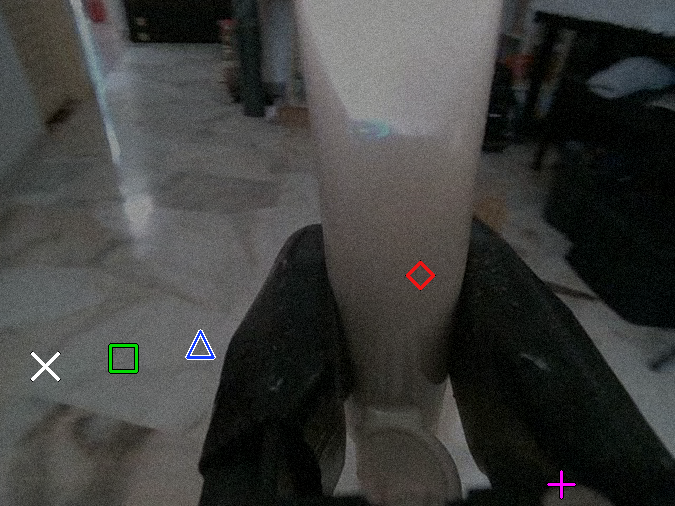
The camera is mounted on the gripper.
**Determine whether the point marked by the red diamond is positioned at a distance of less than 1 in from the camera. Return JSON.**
{"value": false}

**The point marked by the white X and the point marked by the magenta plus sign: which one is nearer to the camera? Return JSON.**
{"value": "point marked by the magenta plus sign"}

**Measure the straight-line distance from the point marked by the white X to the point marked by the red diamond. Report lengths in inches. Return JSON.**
{"value_in": 46.3}

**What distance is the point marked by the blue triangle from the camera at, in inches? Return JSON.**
{"value_in": 41.7}

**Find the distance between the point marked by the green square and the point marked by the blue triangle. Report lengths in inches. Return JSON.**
{"value_in": 6.9}

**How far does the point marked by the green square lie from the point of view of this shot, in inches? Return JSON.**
{"value_in": 39.7}

